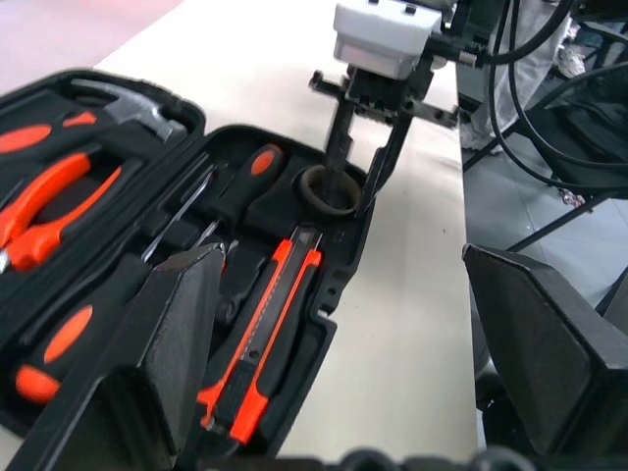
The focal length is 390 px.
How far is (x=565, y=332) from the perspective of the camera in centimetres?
6.5

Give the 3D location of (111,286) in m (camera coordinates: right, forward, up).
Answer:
(-0.107, 0.203, -0.027)

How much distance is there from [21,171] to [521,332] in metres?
0.28

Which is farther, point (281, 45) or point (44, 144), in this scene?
point (281, 45)

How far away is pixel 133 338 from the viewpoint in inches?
2.40

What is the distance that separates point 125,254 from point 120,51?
294 millimetres

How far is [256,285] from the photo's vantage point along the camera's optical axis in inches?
8.92

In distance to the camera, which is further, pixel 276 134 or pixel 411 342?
pixel 276 134

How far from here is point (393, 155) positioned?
0.25 m

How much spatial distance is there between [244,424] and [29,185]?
0.19 metres

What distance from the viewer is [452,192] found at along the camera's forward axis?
352 millimetres

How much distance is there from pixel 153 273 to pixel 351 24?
157 mm

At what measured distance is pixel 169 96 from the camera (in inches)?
12.55

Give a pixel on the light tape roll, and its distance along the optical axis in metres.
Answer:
[330,191], 0.287 metres

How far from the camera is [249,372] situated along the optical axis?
0.19m

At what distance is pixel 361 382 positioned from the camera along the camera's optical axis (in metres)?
0.22

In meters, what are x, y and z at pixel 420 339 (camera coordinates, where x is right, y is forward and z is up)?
(0.067, 0.245, -0.066)
